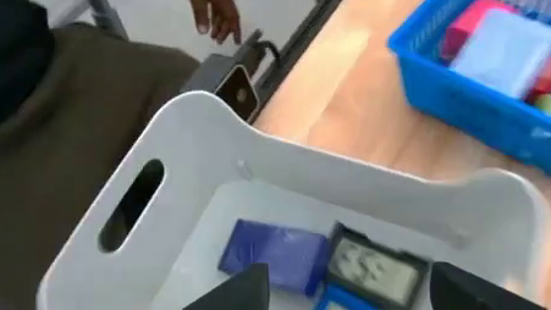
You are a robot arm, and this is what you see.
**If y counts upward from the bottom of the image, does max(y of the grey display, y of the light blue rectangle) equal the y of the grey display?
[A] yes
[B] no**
[B]

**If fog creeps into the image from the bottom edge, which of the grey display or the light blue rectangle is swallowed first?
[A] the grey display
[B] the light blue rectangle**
[A]

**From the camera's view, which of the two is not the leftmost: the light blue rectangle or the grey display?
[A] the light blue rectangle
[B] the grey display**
[A]

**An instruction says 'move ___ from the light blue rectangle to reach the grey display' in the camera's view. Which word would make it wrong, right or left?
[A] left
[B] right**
[B]

